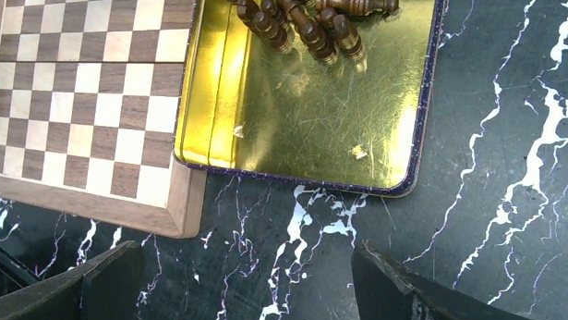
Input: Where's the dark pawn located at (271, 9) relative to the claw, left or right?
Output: right
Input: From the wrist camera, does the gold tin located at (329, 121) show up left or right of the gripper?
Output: right
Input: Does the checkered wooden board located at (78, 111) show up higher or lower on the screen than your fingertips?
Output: higher
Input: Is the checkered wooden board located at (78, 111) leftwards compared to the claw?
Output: yes
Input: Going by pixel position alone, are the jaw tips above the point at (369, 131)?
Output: no
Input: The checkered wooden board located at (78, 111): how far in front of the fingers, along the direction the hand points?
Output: 23.0 centimeters
